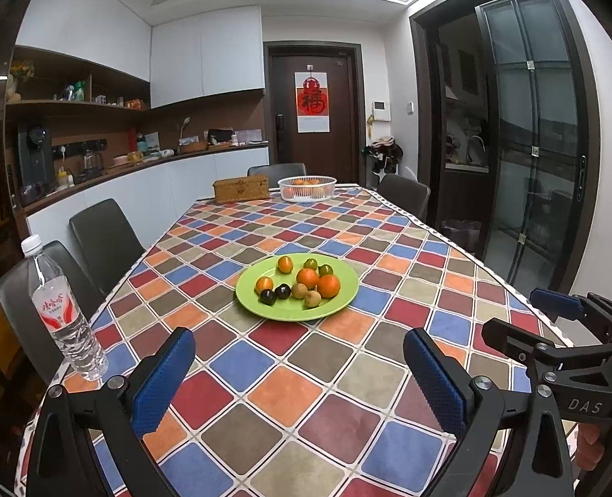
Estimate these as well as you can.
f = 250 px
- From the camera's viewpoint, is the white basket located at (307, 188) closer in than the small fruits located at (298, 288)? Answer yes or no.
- no
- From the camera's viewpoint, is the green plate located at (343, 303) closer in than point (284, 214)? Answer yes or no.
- yes
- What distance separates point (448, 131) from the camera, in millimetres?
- 2337 millimetres
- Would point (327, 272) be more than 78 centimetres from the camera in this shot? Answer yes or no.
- no
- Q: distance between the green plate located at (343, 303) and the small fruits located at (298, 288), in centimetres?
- 8.1 centimetres
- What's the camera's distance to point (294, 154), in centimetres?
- 251.2 centimetres
